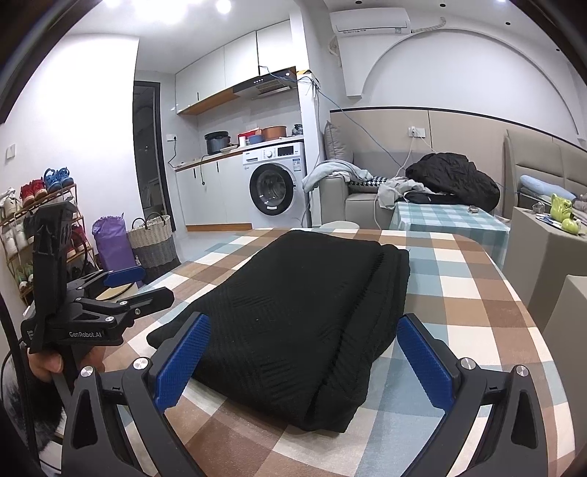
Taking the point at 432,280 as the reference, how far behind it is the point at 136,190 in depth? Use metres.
1.15 m
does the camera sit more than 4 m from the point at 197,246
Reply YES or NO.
NO
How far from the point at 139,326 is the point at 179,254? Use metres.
2.07 m
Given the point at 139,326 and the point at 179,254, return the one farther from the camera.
the point at 179,254
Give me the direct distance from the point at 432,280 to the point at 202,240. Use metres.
2.50 m
